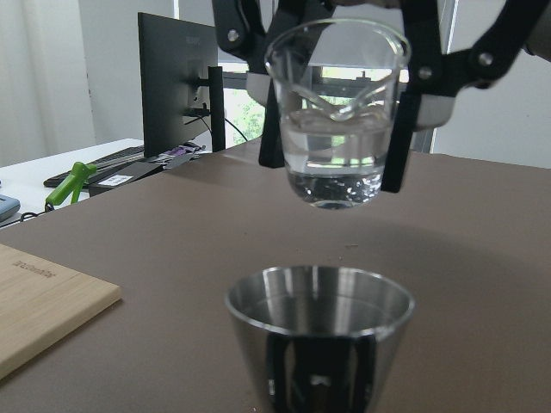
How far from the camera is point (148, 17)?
0.86 meters

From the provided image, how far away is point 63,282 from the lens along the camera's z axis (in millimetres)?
467

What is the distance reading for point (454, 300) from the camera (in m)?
0.49

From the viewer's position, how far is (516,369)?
38.5 centimetres

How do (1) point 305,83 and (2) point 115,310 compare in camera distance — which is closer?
(1) point 305,83

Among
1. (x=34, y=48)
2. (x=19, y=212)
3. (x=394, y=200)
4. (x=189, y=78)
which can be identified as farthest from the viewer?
(x=34, y=48)

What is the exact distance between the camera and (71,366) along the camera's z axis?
0.37 metres

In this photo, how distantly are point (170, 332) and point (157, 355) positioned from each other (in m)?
0.04

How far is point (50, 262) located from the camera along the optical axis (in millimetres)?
509

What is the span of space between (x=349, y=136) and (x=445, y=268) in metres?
0.49

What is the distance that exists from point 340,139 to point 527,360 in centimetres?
38.4

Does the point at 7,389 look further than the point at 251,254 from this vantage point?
No

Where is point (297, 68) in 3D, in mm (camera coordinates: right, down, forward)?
(8, -49, 141)

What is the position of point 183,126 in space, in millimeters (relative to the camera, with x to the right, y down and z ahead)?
(-254, -228, 1104)

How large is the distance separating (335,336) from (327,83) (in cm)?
8.5

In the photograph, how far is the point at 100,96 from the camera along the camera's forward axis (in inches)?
88.79

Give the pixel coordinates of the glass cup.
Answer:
(331, 103)

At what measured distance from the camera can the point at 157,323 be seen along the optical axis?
433 millimetres
